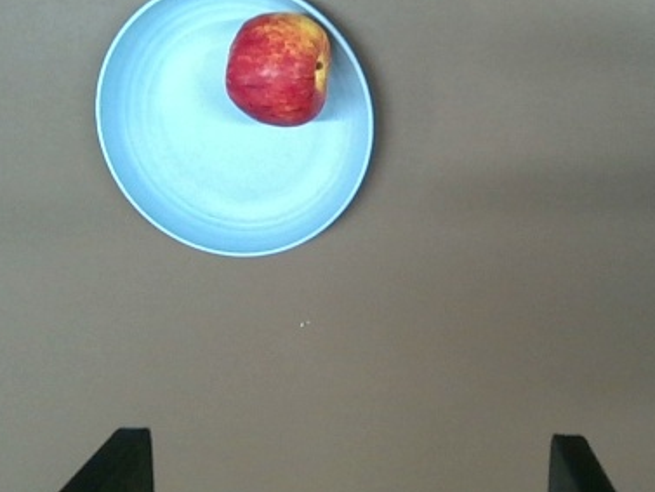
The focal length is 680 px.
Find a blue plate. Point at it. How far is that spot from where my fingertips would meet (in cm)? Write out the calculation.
Where the fingertips would meet: at (352, 472), depth ≈ 16.4 cm
Blue plate: at (237, 185), depth ≈ 51.3 cm
Ahead = object depth - fingertip depth = 51.3 - 16.4 = 34.9 cm
Right of the fingertips ≈ -11.0 cm
Down from the fingertips ≈ -8.7 cm
Straight-line distance = √(ahead² + right² + down²) = √(34.9² + (-11.0)² + (-8.7)²) = 37.6 cm
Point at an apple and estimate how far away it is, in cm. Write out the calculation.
Position in the image: (278, 61)
Edges: (277, 13), (277, 126)
Size in the image = 126 - 13 = 113 px
Real size ≈ 7.1 cm
Distance = focal length × real size / size in the image = 680 × 7.1 / 113 = 42.7 cm
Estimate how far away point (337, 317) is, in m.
0.55
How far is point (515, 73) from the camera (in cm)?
49.0
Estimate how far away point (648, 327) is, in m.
0.55
